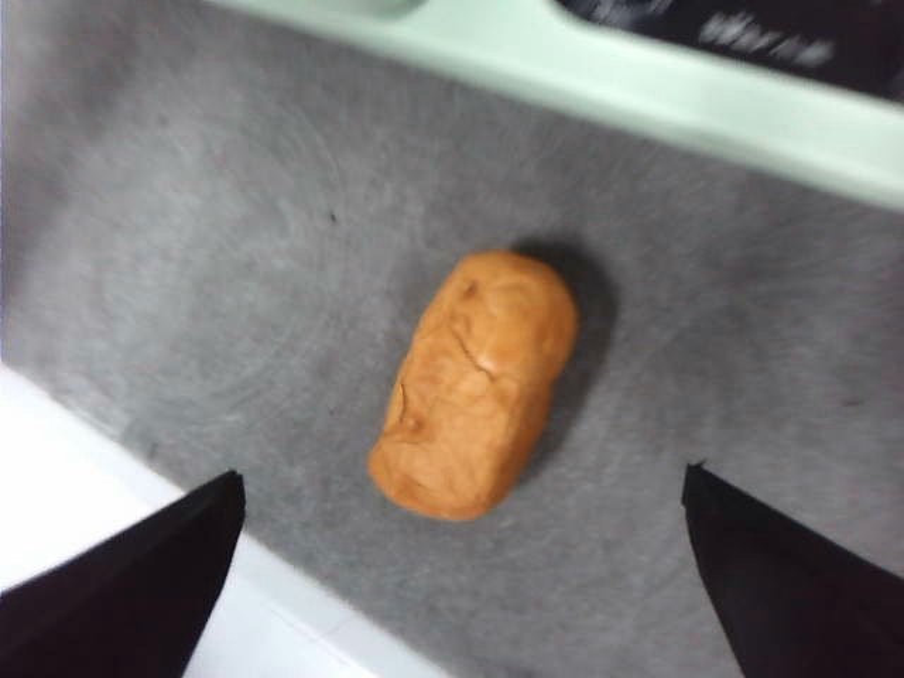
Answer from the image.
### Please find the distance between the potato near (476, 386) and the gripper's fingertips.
That's about 2.9 inches.

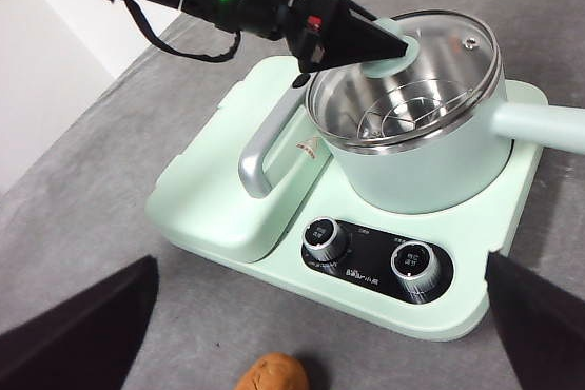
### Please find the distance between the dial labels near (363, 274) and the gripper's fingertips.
That's about 10.4 inches.

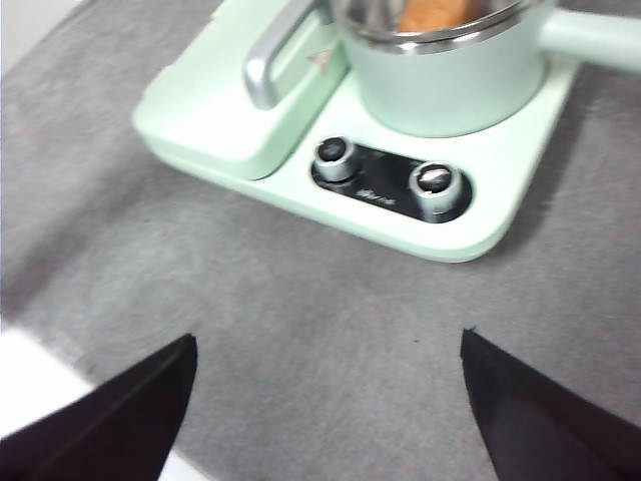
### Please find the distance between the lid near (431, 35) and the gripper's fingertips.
That's about 9.1 inches.

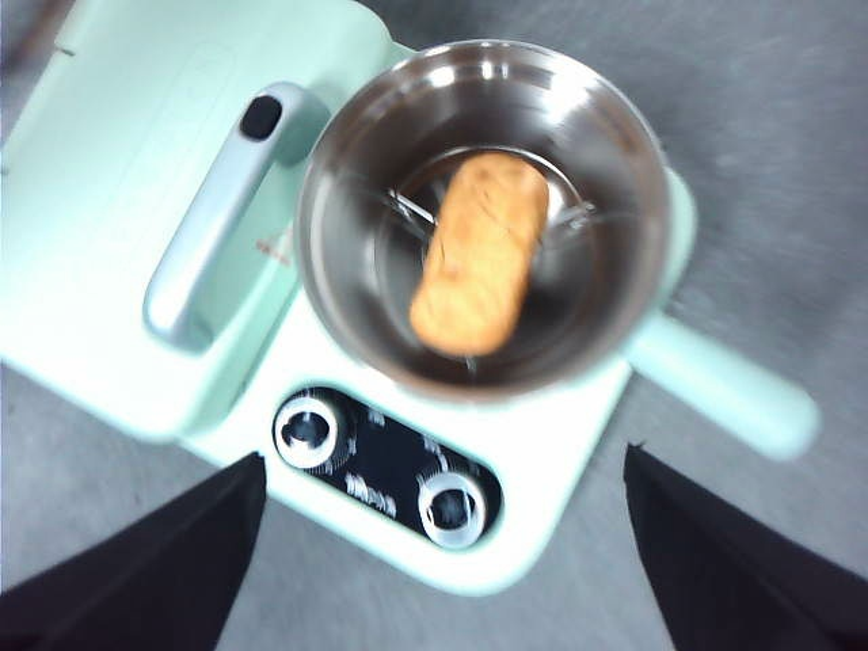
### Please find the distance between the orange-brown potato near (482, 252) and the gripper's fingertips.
That's about 5.5 inches.

